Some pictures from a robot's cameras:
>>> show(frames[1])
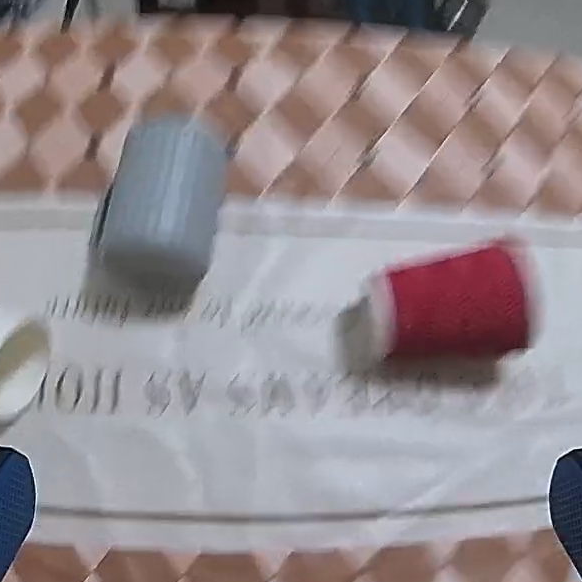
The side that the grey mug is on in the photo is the left.
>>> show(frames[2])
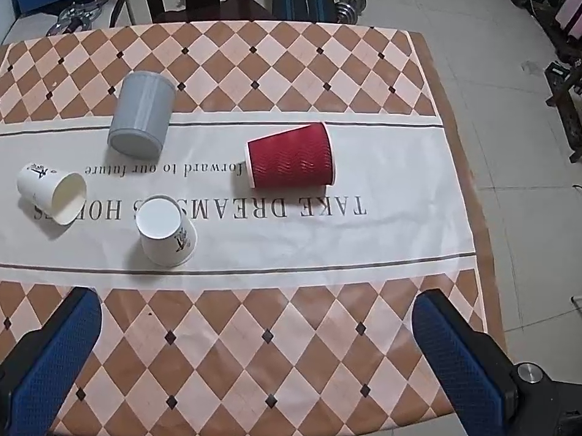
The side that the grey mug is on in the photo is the left.
